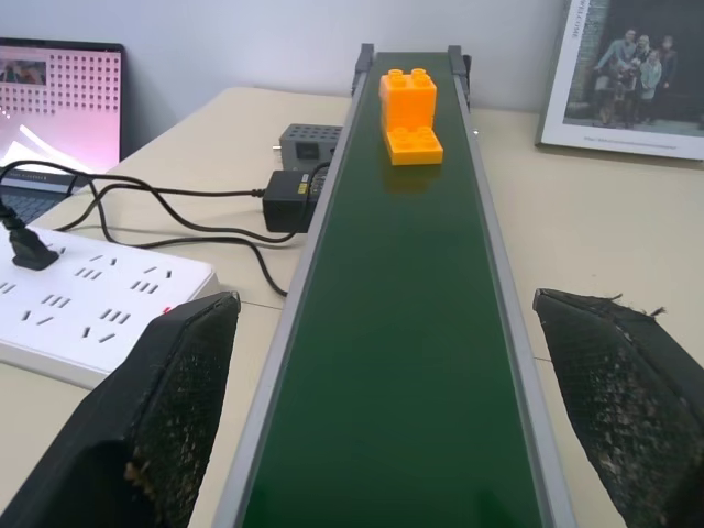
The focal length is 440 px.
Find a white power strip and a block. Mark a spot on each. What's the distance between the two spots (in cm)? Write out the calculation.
White power strip: at (74, 318), depth ~ 24.4 cm
Block: at (411, 147), depth ~ 29.5 cm
Gap in the image plane ~ 22.7 cm
Depth gap = 29.5 - 24.4 = 5.1 cm
Distance = sqrt(gap in the image plane**2 + depth gap**2) = sqrt(22.7**2 + 5.1**2) = 23.3 cm
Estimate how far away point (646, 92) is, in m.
0.440
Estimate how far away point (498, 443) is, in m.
0.139
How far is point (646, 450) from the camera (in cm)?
6.5
